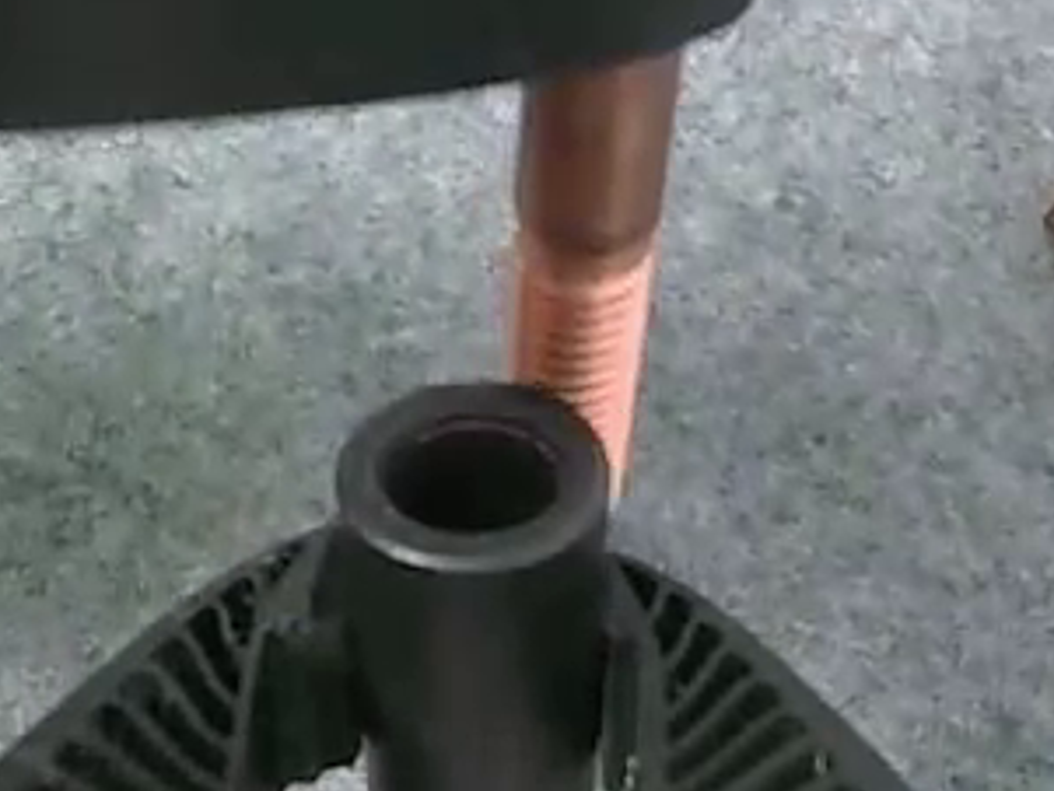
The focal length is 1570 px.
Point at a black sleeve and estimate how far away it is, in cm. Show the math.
Position in the image: (474, 624)
Endpoints: (310, 616), (607, 637)
Size in the image = sqrt((607 - 310)^2 + (637 - 616)^2) = 298 px
Physical size: about 2.2 cm
Distance = focal length * physical size / size in the image = 1570 * 2.2 / 298 = 11.6 cm
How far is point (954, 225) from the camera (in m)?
0.252
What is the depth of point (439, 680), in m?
0.111
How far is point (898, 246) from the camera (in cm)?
25.1
